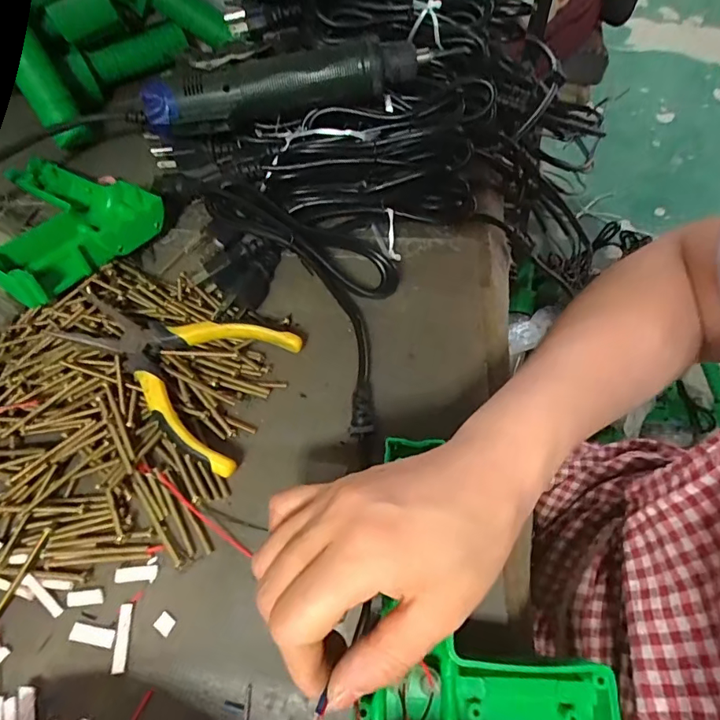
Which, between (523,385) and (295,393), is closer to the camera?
(523,385)

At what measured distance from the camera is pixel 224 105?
1.206 ft

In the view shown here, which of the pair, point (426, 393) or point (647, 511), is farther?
point (426, 393)

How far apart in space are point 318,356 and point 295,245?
85mm

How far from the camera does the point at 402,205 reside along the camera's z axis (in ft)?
1.234

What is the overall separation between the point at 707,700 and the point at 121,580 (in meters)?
0.286

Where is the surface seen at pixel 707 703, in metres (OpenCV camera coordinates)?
(0.151, 0.148, 0.214)

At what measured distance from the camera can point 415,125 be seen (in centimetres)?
38.5

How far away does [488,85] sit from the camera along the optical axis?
374 mm

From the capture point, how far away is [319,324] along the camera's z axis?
1.124 ft

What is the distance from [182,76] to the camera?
36.5cm

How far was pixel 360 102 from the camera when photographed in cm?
38.0

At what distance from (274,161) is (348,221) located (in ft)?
0.276

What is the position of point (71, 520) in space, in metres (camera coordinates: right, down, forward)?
(-0.165, 0.091, 0.277)

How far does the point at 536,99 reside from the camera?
17.43 inches

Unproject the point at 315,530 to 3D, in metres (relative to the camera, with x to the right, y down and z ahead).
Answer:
(-0.018, 0.067, 0.191)

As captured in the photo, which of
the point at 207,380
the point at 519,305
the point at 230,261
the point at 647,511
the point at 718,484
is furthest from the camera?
the point at 519,305

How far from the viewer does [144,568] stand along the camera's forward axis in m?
0.268

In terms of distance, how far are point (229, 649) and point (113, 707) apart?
0.190 feet

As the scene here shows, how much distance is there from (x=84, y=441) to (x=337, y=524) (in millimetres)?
188

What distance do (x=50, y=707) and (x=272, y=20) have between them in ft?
1.690

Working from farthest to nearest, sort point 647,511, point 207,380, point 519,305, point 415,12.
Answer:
point 519,305 > point 415,12 > point 207,380 > point 647,511

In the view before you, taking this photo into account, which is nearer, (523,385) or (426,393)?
(523,385)
